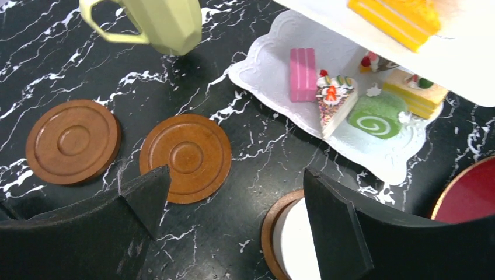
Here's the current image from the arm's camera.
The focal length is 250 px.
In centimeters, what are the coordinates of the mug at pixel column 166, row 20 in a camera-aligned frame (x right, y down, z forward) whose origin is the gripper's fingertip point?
(-7.8, -14.7, 11.5)
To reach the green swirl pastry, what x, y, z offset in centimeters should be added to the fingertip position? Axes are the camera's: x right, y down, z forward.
(15.3, -4.7, 14.1)
